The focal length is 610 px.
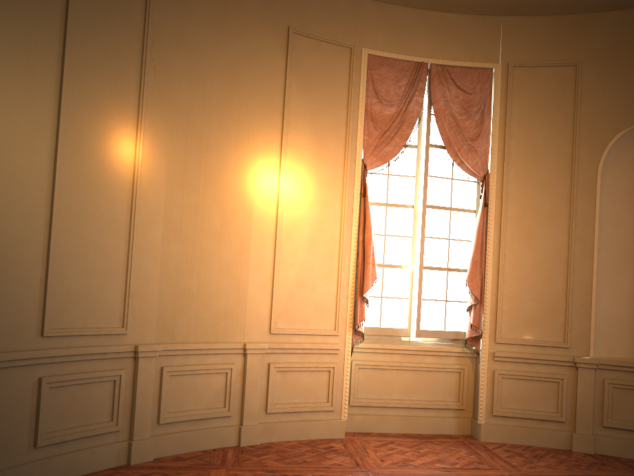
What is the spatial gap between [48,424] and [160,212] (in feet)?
5.67

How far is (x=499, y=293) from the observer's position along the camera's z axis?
592 centimetres

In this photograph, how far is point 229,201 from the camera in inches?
210

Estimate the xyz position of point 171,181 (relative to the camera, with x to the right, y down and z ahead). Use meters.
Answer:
(-1.15, -0.44, 4.95)

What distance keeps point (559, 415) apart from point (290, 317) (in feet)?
9.02

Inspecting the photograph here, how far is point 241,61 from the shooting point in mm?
5463

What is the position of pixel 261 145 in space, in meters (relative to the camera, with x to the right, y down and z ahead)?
(-0.49, -0.82, 5.54)

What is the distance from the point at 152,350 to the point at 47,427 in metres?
0.91

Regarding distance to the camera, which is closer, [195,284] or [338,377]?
[195,284]

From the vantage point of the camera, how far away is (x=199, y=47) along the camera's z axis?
5.20 m

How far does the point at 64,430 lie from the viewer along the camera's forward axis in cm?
414

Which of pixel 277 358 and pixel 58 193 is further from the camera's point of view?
pixel 277 358

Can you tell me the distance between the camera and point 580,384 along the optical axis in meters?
5.59

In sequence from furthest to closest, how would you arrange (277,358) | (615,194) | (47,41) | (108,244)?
1. (615,194)
2. (277,358)
3. (108,244)
4. (47,41)

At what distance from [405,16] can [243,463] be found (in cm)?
448

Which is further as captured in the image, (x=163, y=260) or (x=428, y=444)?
(x=428, y=444)

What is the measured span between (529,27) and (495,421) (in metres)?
3.95

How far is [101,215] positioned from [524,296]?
3915mm

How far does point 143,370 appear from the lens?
4.66 m

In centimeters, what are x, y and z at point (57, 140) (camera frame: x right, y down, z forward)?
(-169, -63, 413)

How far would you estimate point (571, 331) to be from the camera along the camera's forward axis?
5723mm

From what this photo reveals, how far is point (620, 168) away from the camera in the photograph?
6.00 metres

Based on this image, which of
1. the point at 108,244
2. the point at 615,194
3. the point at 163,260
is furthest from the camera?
the point at 615,194
